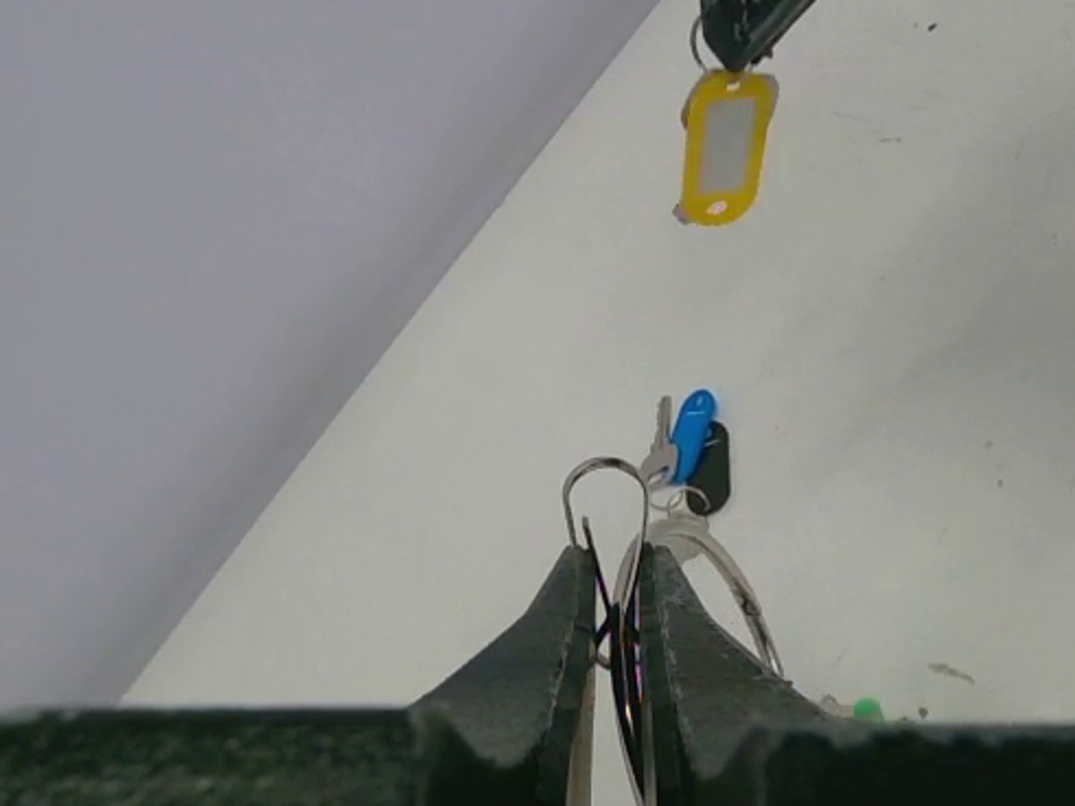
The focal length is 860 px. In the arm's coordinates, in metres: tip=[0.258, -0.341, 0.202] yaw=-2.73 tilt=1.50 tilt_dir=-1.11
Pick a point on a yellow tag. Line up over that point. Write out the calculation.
Yellow tag: at (730, 108)
Going straight down, the gripper lands at: (947, 788)
Error right in the picture ≈ 0.024 m (measured parallel to the ground, though from here the point appears left of the landing spot)
Error up in the picture ≈ 0.123 m
Picture right, in the arm's axes = (cos(yaw), sin(yaw)) = (cos(-2.73), sin(-2.73)) = (-0.916, -0.400)
Picture up, in the arm's axes = (-sin(yaw), cos(yaw)) = (0.400, -0.916)
Move = error right × picture right + error up × picture up = 0.024 × (-0.916, -0.400) + 0.123 × (0.400, -0.916) = (0.027, -0.122) m
New position = tip + move = (0.258, -0.341) + (0.027, -0.122) = (0.285, -0.463) m
Length of the move = √(0.027² + (-0.122)²) = 0.125 m
Lined up already (within 0.02 m)? 0.125 ≥ 0.02, so no
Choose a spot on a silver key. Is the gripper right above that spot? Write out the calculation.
Silver key: at (657, 469)
Going straight down, the gripper lands at: (947, 788)
Error right in the picture ≈ -0.105 m
Error up in the picture ≈ 0.158 m
Picture right, in the arm's axes = (cos(yaw), sin(yaw)) = (cos(-2.73), sin(-2.73)) = (-0.916, -0.400)
Picture up, in the arm's axes = (-sin(yaw), cos(yaw)) = (0.400, -0.916)
Move = error right × picture right + error up × picture up = -0.105 × (-0.916, -0.400) + 0.158 × (0.400, -0.916) = (0.159, -0.103) m
New position = tip + move = (0.258, -0.341) + (0.159, -0.103) = (0.417, -0.444) m
Length of the move = √(0.159² + (-0.103)²) = 0.189 m
Lined up (within 0.02 m)? 0.189 ≥ 0.02, so no
